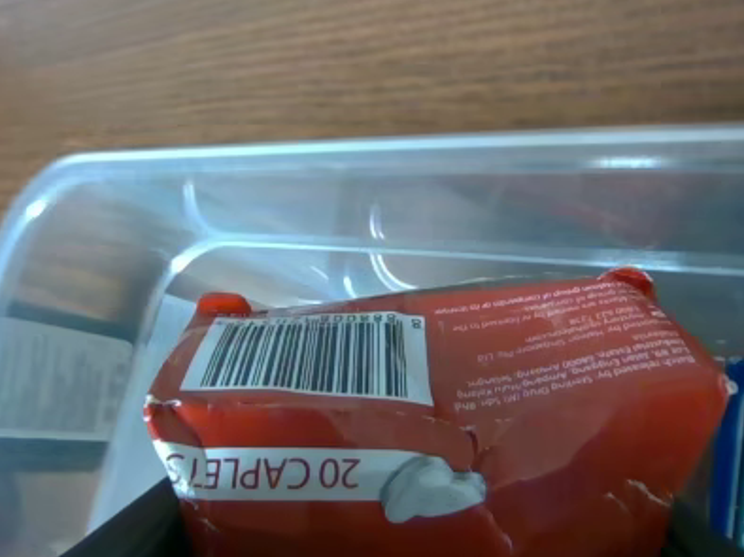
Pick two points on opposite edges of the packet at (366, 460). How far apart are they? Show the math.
Physical span ≈ 6.3 cm
Edges: (168, 473), (709, 439)
Span in pixels = √((709 - 168)² + (473 - 439)²) = 542 px
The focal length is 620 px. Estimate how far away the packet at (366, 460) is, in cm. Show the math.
Depth = focal length · physical span / span in pixels = 620 · 6.3 / 542 = 7.2 cm
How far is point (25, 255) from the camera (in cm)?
11.0
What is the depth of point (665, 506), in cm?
7.2
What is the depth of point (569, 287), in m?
0.087
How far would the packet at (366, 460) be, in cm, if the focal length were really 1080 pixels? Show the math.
Depth = focal length · physical span / span in pixels = 1080 · 6.3 / 542 = 12.6 cm
